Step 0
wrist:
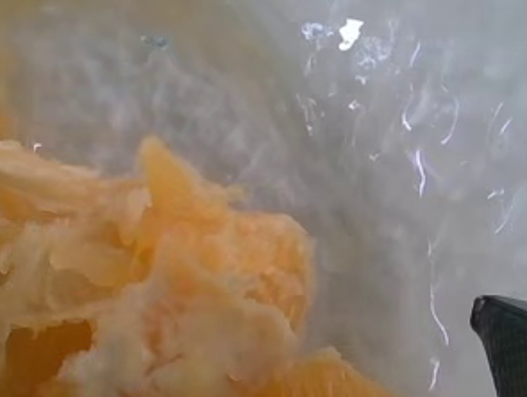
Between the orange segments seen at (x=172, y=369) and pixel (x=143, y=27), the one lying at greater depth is pixel (x=143, y=27).
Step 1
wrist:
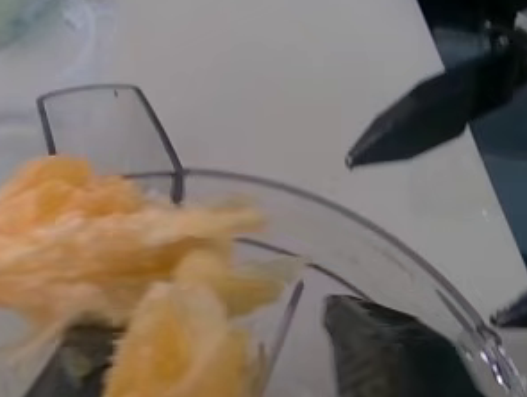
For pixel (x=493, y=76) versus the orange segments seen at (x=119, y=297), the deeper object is pixel (x=493, y=76).
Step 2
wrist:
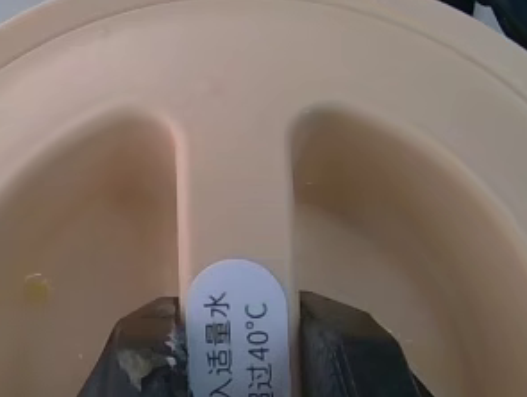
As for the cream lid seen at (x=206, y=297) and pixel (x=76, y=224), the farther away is pixel (x=76, y=224).
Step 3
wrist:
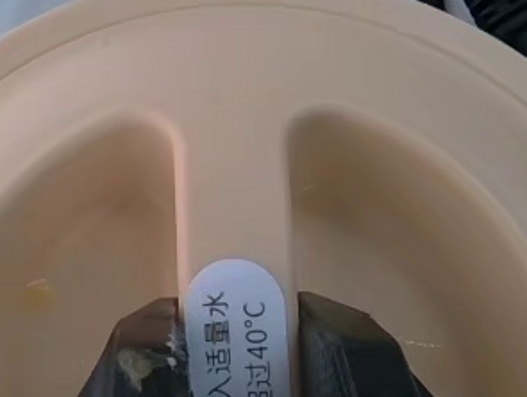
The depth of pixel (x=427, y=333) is 116 mm.
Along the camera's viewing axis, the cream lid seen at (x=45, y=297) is 112 mm out.
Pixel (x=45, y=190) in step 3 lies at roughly 107 mm from the camera.
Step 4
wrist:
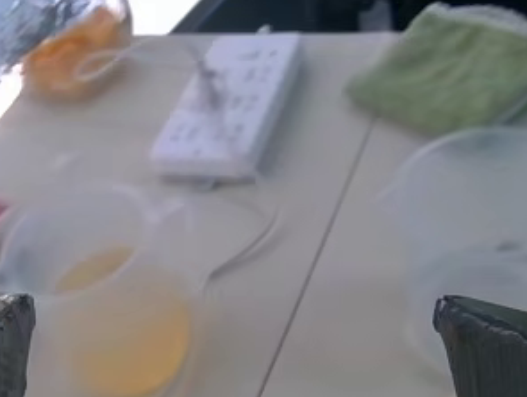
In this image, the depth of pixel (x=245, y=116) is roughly 585 mm.
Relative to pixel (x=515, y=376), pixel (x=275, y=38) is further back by 590 mm.
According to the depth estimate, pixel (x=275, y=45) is 666 mm from the camera.
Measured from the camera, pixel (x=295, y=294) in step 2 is 92 mm away.
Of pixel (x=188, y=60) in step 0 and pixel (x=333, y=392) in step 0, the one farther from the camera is pixel (x=188, y=60) in step 0.
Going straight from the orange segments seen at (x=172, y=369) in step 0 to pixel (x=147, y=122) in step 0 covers 50 mm.
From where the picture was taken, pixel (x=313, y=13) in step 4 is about 955 mm away.
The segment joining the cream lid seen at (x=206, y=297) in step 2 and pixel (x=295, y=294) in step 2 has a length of 12 mm.
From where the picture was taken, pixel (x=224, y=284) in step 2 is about 91 mm away.
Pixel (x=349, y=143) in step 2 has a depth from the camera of 110 mm.
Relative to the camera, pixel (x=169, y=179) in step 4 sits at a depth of 580 mm.
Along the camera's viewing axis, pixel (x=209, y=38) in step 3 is 113 mm out.
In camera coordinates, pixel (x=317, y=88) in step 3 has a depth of 111 mm.
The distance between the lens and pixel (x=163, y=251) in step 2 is 111 mm.
